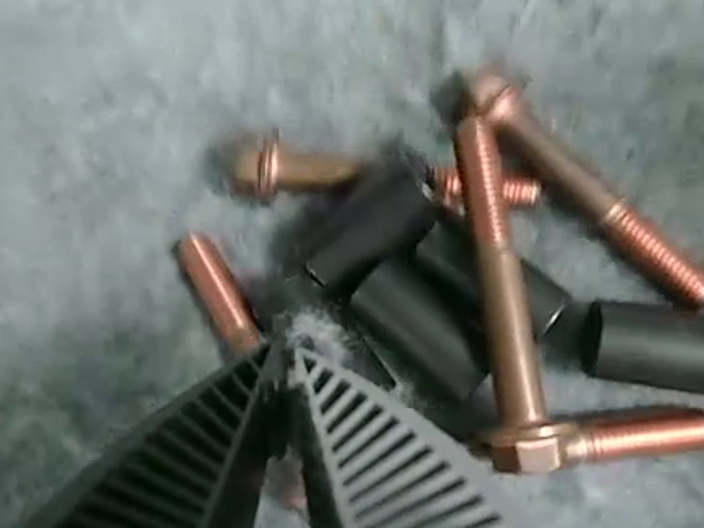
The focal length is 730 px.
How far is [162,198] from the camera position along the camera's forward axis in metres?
0.187

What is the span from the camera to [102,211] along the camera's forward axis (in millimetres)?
187

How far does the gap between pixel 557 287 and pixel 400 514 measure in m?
0.094

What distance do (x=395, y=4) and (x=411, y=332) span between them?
0.309ft

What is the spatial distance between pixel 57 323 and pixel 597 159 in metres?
0.141

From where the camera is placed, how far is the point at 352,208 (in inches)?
6.50

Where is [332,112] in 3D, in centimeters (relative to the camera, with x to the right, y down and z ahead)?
(-0.5, -4.0, 19.2)

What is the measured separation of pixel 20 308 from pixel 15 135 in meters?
0.049

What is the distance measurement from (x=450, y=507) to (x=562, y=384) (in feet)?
0.297

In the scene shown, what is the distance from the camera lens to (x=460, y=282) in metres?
0.166

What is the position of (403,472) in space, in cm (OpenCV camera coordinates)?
(0.7, 2.7, 9.5)

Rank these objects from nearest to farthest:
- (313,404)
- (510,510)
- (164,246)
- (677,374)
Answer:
1. (510,510)
2. (313,404)
3. (677,374)
4. (164,246)

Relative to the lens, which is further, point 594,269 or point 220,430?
point 594,269

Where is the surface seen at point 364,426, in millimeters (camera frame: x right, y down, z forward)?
(2, 23, 104)

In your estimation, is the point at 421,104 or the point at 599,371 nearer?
the point at 599,371

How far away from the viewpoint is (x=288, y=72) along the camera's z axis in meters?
0.196

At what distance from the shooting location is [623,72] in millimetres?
191

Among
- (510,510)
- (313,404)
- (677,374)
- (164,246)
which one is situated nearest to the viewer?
(510,510)

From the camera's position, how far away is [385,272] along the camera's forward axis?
0.166 metres

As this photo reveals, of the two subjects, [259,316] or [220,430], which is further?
[259,316]

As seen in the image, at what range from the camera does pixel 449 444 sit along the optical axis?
10.0 cm

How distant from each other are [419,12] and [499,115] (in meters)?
0.041

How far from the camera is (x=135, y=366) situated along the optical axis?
0.578ft
